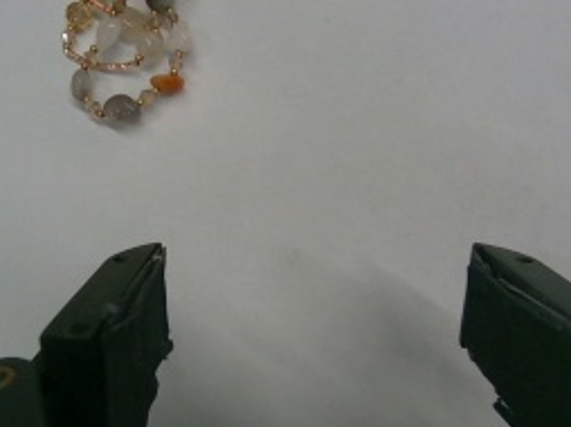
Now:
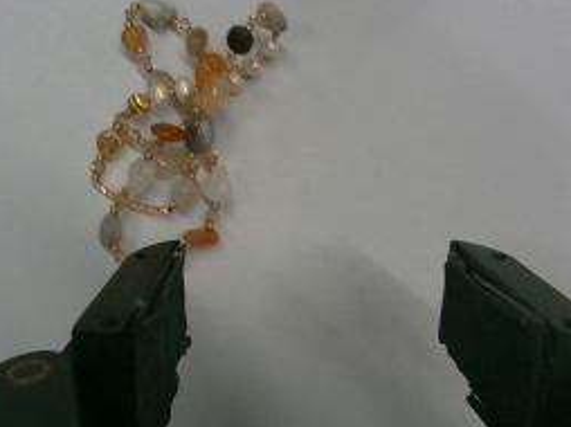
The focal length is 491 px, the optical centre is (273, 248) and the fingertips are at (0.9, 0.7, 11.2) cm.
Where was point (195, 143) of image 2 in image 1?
[157, 2]
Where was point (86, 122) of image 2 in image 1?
out of view
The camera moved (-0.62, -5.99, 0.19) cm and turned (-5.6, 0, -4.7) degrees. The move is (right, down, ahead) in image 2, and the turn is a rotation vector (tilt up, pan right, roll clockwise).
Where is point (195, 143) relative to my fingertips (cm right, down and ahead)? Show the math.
In image 1: (157, 2)
Lens distortion: small
Without the rotation = (157, 2) rotated by (5.6, 0, 4.7) degrees = (174, -71)
Disparity in y = -71 − 143 = -214 px
Pixels from centre = -71 − 248 = -319 px
Depth = (focal length × move down − pixels from centre × move ahead) ÷ disparity = (491 × (-5.99) − (-319) × 0.19) ÷ (-214) = (-2941.09 − (-60.61)) ÷ (-214) = -2880.48 ÷ (-214) = 13.5 cm
Right of the camera = (x − centre x) × depth ÷ focal length = (195 − 273) × 13.5 ÷ 491 = -2.1 cm
Down from the camera = (y − centre y) × depth ÷ focal length = (143 − 248) × 13.5 ÷ 491 = -2.9 cm
Offset = (right, down, depth) − fingertips = (-2.1, -2.9, 13.5) − (0.9, 0.7, 11.2) = (-3.0, -3.6, 2.3) cm
Is that point where the fingertips would close? no
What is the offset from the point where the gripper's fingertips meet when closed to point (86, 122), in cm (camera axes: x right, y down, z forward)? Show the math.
In image 1: out of view, so can't triangulate
Depth ≈ 14.1 cm
Right of the camera = (x − centre x) × depth ÷ focal length = (86 − 273) × 14.1 ÷ 491 = -5.4 cm
Down from the camera = (y − centre y) × depth ÷ focal length = (122 − 248) × 14.1 ÷ 491 = -3.6 cm
Offset = (right, down, depth) − fingertips = (-5.4, -3.6, 14.1) − (0.9, 0.7, 11.2) = (-6.3, -4.3, 2.9) cm
Is that point where the fingertips would close? no
